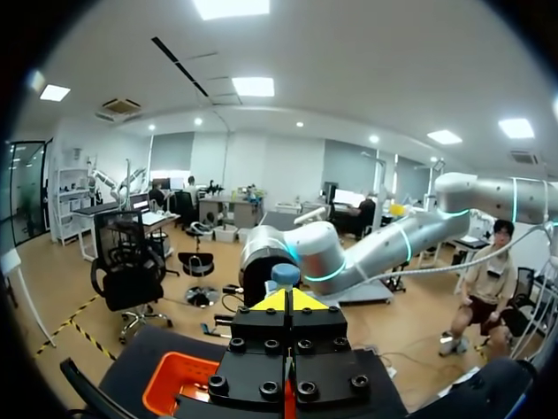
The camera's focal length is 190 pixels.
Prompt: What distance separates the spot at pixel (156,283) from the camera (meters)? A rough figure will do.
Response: Looks like 1.03 meters.

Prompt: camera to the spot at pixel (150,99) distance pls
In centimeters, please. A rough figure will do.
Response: It's roughly 236 centimeters from the lens.

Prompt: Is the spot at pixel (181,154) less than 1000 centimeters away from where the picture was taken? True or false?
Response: true

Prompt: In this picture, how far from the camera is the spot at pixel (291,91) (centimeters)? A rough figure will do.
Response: The spot at pixel (291,91) sits about 255 centimeters away.

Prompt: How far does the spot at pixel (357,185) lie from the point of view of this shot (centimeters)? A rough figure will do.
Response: Somewhere near 507 centimeters.

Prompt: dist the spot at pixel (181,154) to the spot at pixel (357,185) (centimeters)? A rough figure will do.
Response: Straight line: 517 centimeters.

